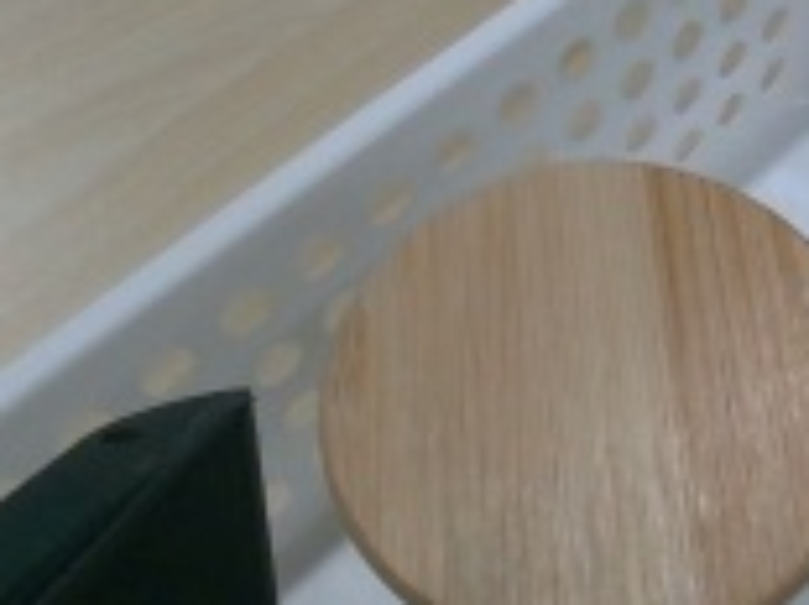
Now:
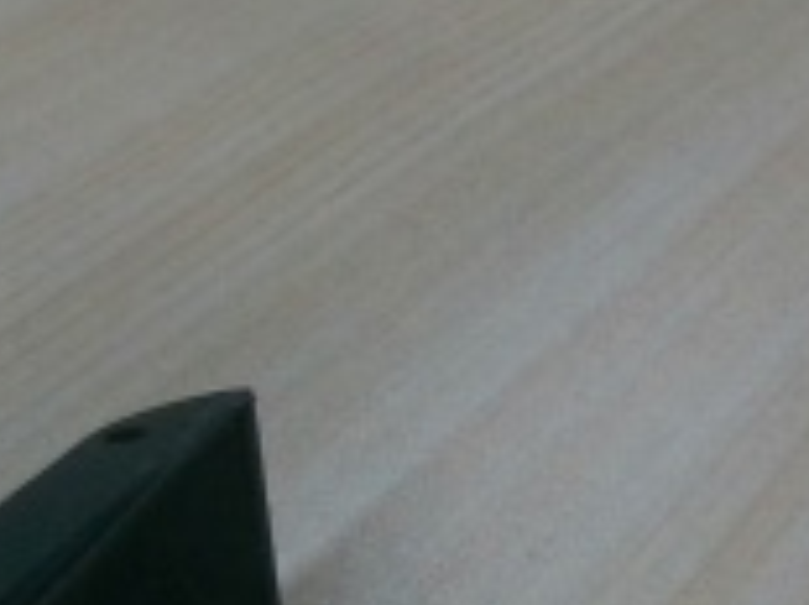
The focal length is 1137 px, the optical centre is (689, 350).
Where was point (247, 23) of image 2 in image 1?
out of view
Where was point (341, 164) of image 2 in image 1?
out of view
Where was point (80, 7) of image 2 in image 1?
out of view
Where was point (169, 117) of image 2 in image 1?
out of view
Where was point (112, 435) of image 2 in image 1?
on the gripper
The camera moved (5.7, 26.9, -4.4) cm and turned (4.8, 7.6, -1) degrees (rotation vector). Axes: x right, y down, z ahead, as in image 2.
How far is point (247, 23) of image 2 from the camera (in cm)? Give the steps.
Same point in image 1: out of view, so can't triangulate
Estimated depth ≈ 14.7 cm
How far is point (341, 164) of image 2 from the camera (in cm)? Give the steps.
Same point in image 1: out of view, so can't triangulate
Estimated depth ≈ 13.6 cm
